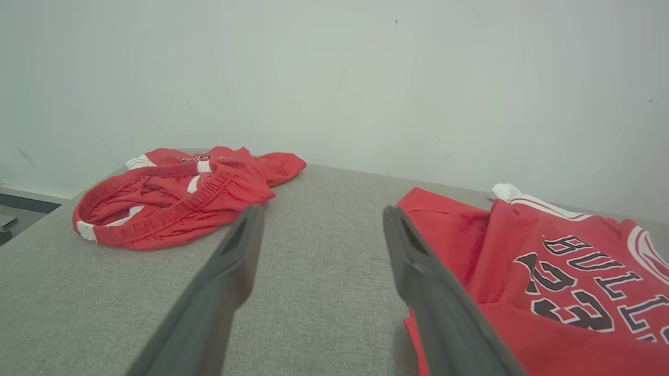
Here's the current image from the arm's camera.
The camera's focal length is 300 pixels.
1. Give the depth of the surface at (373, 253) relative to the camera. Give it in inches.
12.1 inches
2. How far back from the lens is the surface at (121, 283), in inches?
9.2 inches
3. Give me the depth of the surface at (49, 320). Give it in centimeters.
19.7 centimeters
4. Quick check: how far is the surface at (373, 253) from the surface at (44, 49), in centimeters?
84.8 centimeters
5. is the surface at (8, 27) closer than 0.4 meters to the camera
no
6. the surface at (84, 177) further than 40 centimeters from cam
yes
